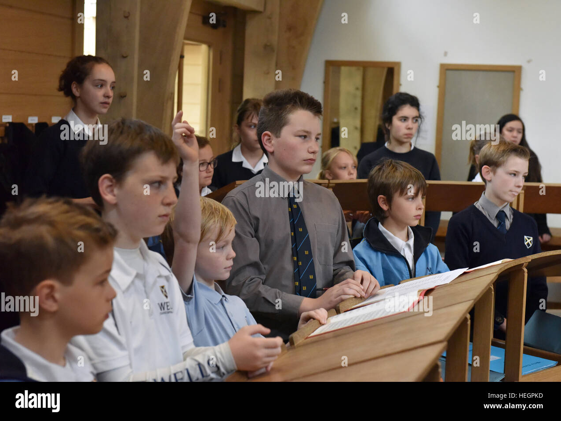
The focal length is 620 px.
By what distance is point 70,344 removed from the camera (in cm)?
115

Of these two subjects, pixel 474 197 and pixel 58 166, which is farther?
pixel 474 197

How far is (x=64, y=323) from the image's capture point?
1.08m

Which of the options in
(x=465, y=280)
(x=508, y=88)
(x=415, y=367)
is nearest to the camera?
(x=415, y=367)

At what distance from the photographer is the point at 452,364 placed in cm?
178

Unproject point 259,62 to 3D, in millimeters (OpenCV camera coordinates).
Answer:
(-205, -1425, 5929)

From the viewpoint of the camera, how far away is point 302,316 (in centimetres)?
176

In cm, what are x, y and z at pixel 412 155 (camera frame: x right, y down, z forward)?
(88, -37, 411)

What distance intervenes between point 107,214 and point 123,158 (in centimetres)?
13

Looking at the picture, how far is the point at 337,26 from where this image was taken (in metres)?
6.68

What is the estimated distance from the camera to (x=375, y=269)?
8.49 ft

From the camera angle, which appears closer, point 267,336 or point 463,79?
point 267,336

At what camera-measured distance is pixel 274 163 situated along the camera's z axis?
2289 millimetres

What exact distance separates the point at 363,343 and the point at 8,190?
7.67 feet

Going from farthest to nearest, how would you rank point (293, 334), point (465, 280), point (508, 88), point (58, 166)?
point (508, 88) → point (58, 166) → point (465, 280) → point (293, 334)

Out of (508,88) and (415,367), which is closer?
(415,367)

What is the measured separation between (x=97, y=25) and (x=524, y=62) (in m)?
4.31

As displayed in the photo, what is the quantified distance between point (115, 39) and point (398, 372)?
11.7 ft

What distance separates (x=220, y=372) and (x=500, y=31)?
5.98 m

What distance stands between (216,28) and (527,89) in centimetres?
319

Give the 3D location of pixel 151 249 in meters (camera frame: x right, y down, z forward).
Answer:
(-0.47, 0.14, 2.26)

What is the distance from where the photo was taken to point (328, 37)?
6.71 metres

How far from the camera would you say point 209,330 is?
1748 mm
